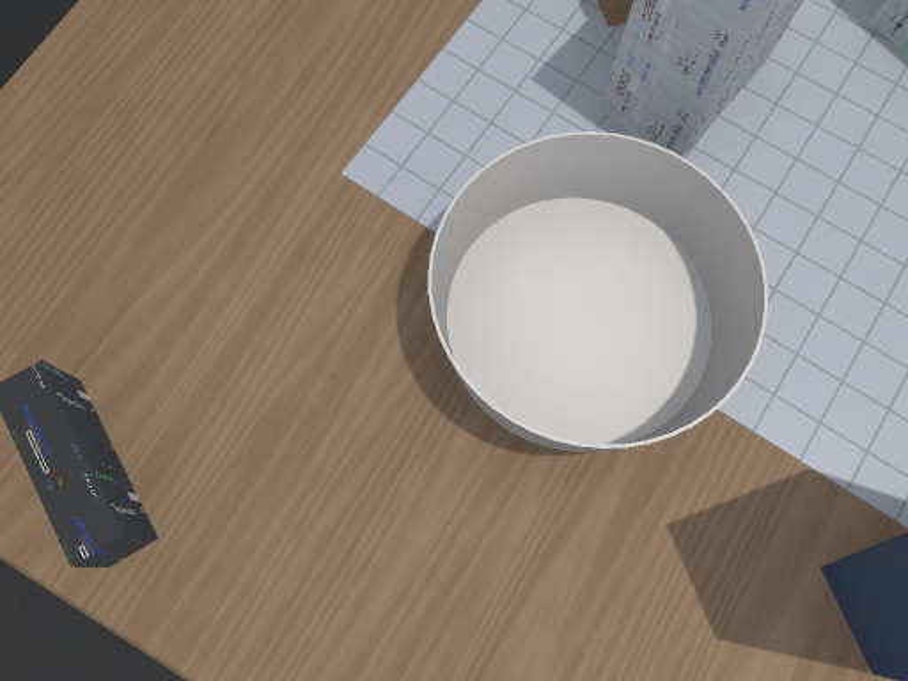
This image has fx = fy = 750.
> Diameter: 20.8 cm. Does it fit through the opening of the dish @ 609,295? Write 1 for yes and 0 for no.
0
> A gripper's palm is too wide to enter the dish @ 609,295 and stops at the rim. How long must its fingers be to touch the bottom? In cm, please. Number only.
4.6
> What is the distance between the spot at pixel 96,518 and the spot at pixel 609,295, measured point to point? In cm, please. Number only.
23.4
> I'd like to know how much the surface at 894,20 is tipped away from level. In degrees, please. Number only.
90
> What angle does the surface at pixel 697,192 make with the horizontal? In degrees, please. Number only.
83
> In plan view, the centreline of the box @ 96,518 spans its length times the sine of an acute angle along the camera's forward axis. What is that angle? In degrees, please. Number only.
58
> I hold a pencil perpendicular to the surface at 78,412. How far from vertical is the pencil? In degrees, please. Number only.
90
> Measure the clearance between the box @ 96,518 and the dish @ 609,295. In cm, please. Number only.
14.0
